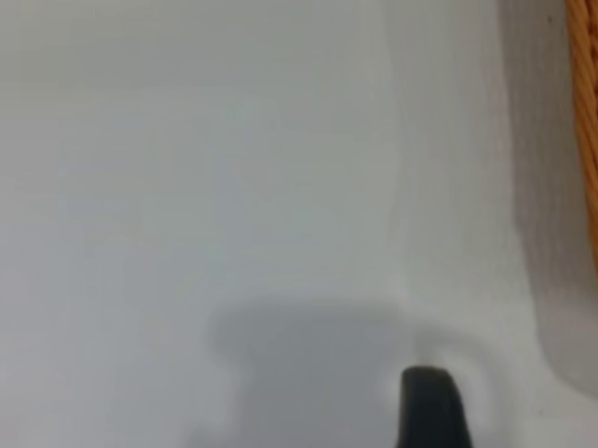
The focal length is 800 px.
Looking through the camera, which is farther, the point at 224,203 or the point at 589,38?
the point at 224,203

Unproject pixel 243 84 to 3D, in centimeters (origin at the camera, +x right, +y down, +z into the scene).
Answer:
(-3.0, -7.5, 43.7)

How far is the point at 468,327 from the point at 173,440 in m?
0.161

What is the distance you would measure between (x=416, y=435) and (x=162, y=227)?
340 millimetres

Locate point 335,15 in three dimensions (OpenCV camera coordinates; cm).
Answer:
(2.0, -11.3, 43.9)

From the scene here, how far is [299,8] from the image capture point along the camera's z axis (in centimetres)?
44.1

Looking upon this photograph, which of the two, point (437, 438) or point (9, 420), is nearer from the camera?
point (437, 438)

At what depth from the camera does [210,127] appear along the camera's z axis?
435mm

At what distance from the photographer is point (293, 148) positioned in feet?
1.412

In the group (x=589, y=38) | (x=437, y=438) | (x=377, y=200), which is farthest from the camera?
(x=377, y=200)

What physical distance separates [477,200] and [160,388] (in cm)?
19.1

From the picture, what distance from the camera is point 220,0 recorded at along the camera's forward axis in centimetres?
44.5

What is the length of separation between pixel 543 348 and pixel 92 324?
9.13 inches

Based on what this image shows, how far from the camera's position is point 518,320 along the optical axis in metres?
0.408

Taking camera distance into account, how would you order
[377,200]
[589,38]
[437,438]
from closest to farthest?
1. [437,438]
2. [589,38]
3. [377,200]

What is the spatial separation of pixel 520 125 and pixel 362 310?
5.03 inches

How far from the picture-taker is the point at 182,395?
41.6 cm

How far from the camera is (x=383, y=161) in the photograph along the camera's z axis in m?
0.426

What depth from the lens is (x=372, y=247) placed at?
42.0cm

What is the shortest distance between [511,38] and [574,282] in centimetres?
13.3

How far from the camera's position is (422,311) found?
1.354 ft

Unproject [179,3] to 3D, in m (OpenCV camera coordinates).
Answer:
(-0.065, -0.121, 0.447)

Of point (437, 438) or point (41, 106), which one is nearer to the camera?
point (437, 438)
